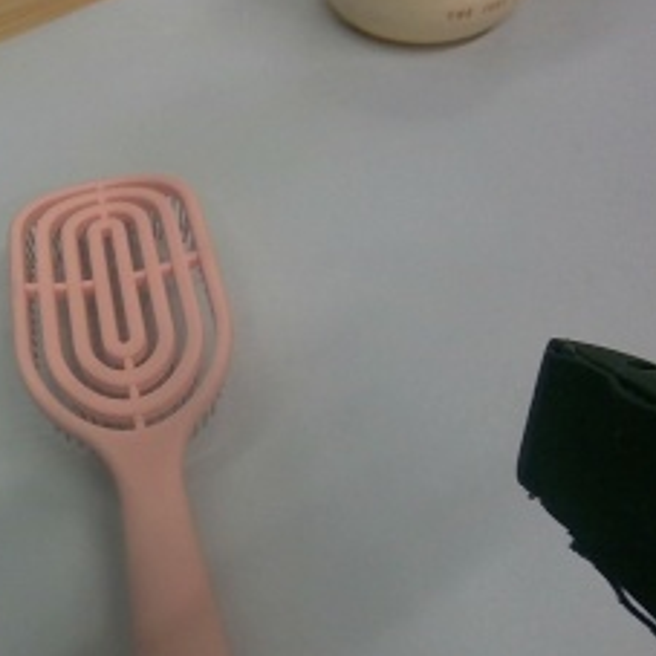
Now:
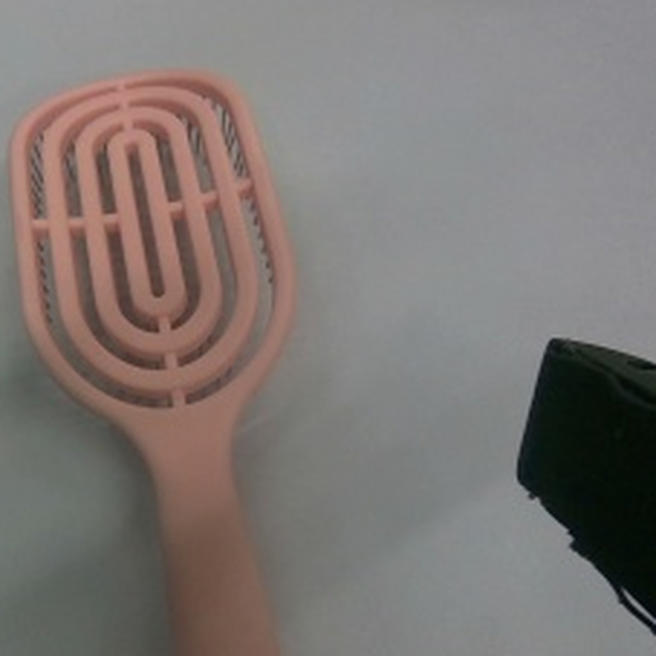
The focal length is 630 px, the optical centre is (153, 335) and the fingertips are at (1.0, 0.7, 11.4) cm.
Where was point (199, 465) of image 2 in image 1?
[156, 477]
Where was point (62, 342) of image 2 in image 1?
[47, 378]
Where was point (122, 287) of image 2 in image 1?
[95, 335]
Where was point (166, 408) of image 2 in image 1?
[130, 430]
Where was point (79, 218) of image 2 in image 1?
[63, 283]
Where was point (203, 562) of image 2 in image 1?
[157, 557]
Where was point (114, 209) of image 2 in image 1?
[90, 276]
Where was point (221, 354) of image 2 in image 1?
[173, 385]
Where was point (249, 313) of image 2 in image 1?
[196, 353]
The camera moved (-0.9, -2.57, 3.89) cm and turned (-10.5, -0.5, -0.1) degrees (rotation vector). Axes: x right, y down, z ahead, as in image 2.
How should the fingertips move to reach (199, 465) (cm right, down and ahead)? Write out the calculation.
Match in image 1: (156, 477)
Lens distortion: small
With the camera's turn undone = (156, 477) rotated by (10.5, 0.5, 0.1) degrees = (161, 359)
Disparity in y = 359 - 465 = -106 px
Pixels from centre = 359 - 335 = 24 px
Depth = (focal length * move down - pixels from centre * move ahead) / disparity = (630 * (-2.57) - 24 * 3.89) / (-106) = (-1619.1 - 93.36) / (-106) = -1712.46 / (-106) = 16.2 cm
Right of the camera = (x - centre x) * depth / focal length = (199 - 153) * 16.2 / 630 = 1.2 cm
Down from the camera = (y - centre y) * depth / focal length = (465 - 335) * 16.2 / 630 = 3.3 cm
From the fingertips = (right, down, depth) - fingertips = (1.2, 3.3, 16.2) - (1.0, 0.7, 11.4) = (0.2, 2.6, 4.8) cm
Would the fingertips close on that exact spot? no
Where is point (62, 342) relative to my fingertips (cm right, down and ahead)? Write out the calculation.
Match in image 1: (47, 378)
Lens distortion: small
With the camera's turn undone = (47, 378) rotated by (10.5, 0.5, 0.1) degrees = (52, 262)
Disparity in y = 262 - 342 = -80 px
Pixels from centre = 262 - 335 = -73 px
Depth = (focal length * move down - pixels from centre * move ahead) / disparity = (630 * (-2.57) - (-73) * 3.89) / (-80) = (-1619.1 - (-283.97)) / (-80) = -1335.13 / (-80) = 16.7 cm
Right of the camera = (x - centre x) * depth / focal length = (62 - 153) * 16.7 / 630 = -2.4 cm
Down from the camera = (y - centre y) * depth / focal length = (342 - 335) * 16.7 / 630 = 0.2 cm
From the fingertips = (right, down, depth) - fingertips = (-2.4, 0.2, 16.7) - (1.0, 0.7, 11.4) = (-3.4, -0.5, 5.3) cm
Would the fingertips close on that exact spot? no
